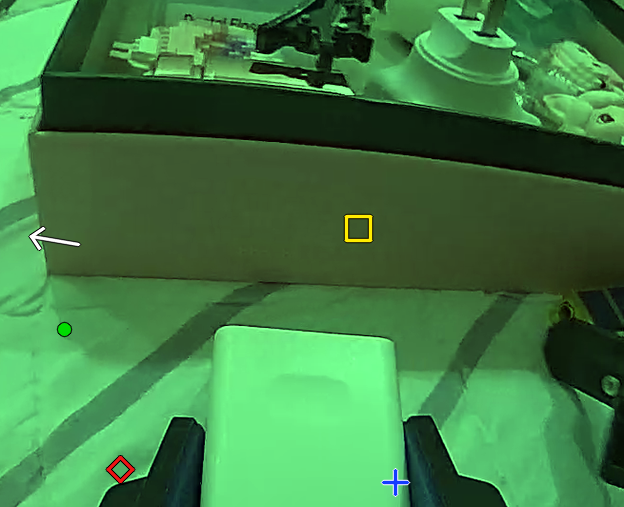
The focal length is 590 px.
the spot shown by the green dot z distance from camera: 5 inches
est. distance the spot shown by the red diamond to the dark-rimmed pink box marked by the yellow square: 3 inches
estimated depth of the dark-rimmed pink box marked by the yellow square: 6 inches
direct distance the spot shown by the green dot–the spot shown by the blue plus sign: 3 inches
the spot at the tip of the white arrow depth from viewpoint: 6 inches
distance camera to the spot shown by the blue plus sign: 4 inches
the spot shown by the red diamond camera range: 4 inches
